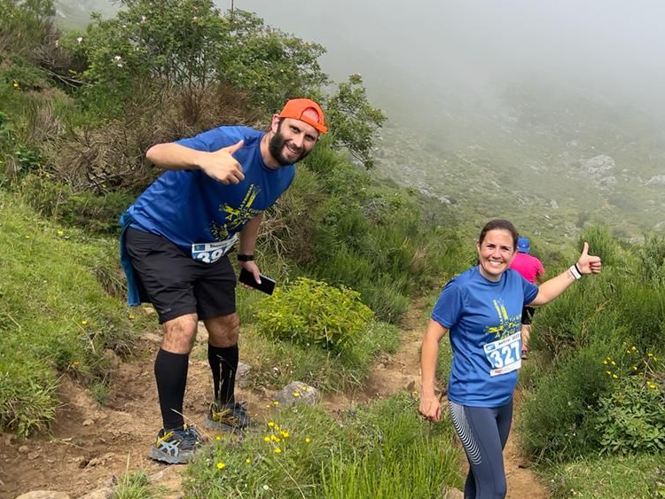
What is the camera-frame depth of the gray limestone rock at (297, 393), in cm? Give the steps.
Edge pixels: (274, 398), (319, 392)
True size parallel to the image plane ≈ 37.4 cm
Size in the image = √((319 − 274)² + (398 − 392)²) = 45 px
Focal length ≈ 550 px
Depth = focal length × true size / size in the image = 550 × 37.4 / 45 = 457.1 cm
